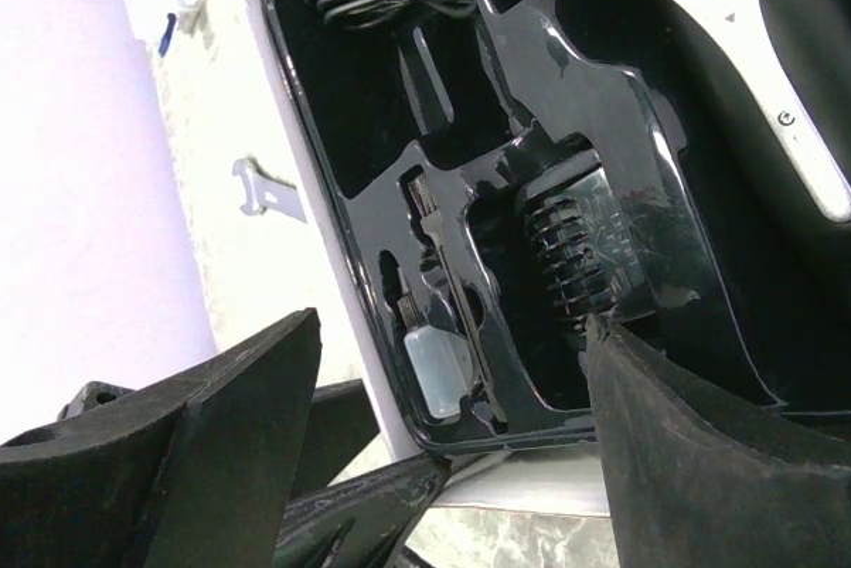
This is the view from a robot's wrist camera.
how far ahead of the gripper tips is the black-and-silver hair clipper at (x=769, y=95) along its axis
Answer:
0.6 cm
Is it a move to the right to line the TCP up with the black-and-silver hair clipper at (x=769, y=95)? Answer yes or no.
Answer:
yes
